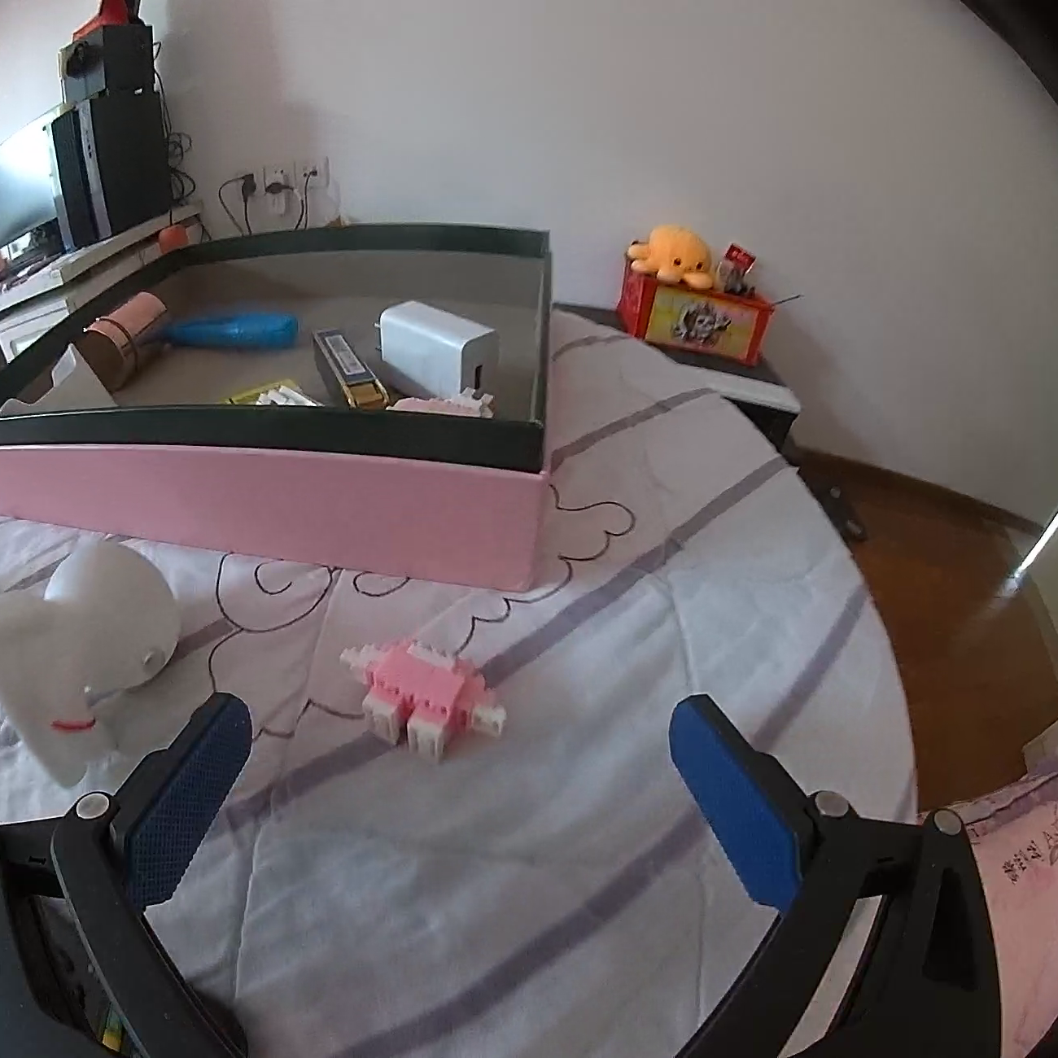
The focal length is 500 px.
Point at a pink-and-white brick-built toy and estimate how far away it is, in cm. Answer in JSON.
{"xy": [423, 692], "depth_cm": 11.3}
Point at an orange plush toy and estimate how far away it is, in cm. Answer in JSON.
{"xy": [671, 255], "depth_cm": 83.7}
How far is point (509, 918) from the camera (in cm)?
8.9
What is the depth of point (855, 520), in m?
1.192
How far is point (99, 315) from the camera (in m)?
0.233
